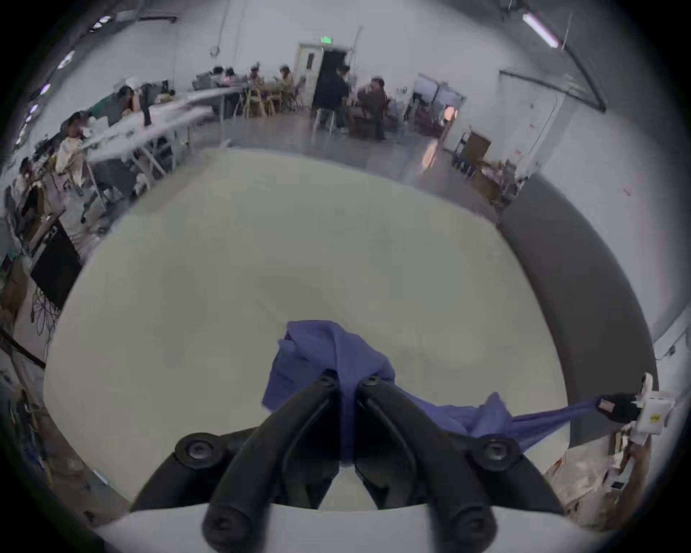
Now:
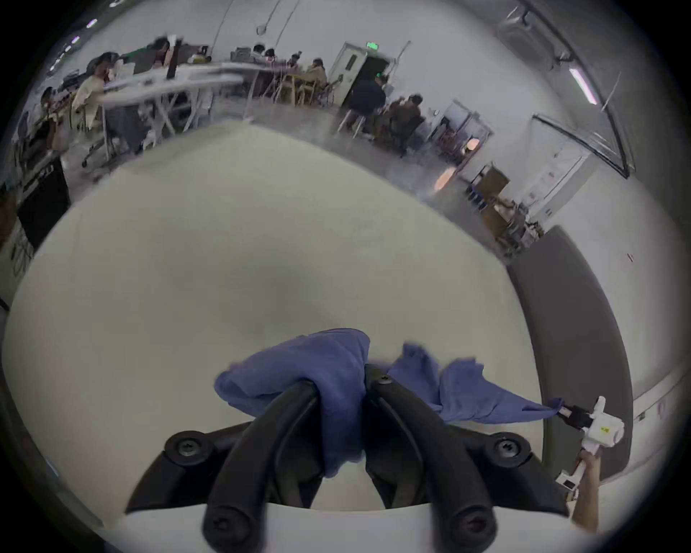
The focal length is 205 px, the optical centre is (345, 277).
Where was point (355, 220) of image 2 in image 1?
[335, 213]
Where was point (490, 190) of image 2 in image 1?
[476, 156]
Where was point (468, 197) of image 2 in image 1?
[455, 167]
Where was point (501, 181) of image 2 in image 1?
[483, 144]
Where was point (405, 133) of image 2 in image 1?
[378, 118]
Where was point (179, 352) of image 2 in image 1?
[212, 336]
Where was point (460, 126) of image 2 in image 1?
[433, 98]
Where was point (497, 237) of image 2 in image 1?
[492, 201]
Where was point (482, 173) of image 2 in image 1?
[463, 140]
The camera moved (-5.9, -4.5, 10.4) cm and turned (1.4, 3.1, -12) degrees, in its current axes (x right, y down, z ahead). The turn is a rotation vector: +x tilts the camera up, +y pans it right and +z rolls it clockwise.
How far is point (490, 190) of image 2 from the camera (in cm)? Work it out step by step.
Match in image 1: (476, 156)
Lens distortion: too large to triangulate
Depth by eye ≈ 398.9 cm
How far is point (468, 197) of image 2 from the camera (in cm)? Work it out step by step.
Match in image 1: (455, 167)
Lens distortion: too large to triangulate
Depth by eye ≈ 441.2 cm
